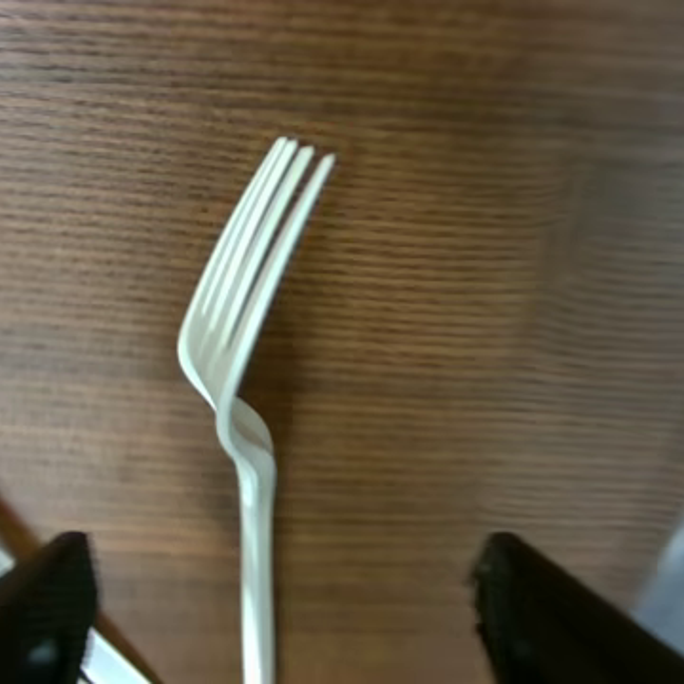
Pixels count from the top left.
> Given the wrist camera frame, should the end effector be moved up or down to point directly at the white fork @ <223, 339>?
Up
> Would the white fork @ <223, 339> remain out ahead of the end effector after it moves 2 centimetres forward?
Yes
